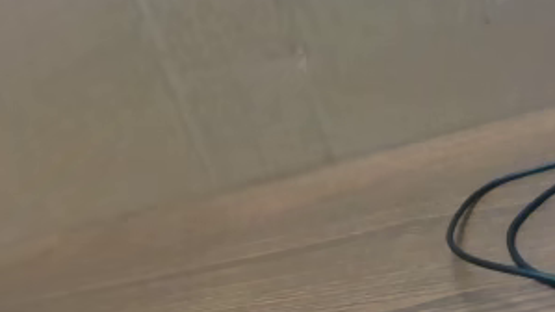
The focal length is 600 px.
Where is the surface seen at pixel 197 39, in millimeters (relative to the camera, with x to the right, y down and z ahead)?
(-84, -120, 635)

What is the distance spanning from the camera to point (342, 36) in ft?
1.96

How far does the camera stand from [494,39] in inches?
22.29

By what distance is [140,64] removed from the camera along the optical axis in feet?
2.17

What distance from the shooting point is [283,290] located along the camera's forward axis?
0.47m

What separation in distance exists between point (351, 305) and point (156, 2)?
1.247 feet

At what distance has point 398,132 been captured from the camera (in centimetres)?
62.2

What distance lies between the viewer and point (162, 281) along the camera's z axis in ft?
1.81

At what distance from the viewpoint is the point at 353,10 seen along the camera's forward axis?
585 mm

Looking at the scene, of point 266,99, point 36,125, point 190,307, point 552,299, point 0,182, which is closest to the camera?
point 552,299

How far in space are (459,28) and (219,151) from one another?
27.8 centimetres

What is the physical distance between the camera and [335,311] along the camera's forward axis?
1.374 ft

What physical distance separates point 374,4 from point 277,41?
100mm

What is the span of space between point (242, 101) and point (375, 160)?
0.505ft

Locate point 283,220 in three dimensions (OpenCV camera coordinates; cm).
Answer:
(0.5, 6.2, 57.8)

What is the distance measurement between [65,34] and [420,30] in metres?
0.38

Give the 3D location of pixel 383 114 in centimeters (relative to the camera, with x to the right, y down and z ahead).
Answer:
(10.5, -4.1, 61.8)

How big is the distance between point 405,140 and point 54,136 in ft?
1.36

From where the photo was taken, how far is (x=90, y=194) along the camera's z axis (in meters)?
0.75

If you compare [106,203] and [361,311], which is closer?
[361,311]

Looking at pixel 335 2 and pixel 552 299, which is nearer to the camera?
pixel 552 299

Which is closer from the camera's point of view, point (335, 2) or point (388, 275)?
point (388, 275)

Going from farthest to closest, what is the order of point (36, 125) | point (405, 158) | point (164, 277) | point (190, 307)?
point (36, 125)
point (405, 158)
point (164, 277)
point (190, 307)
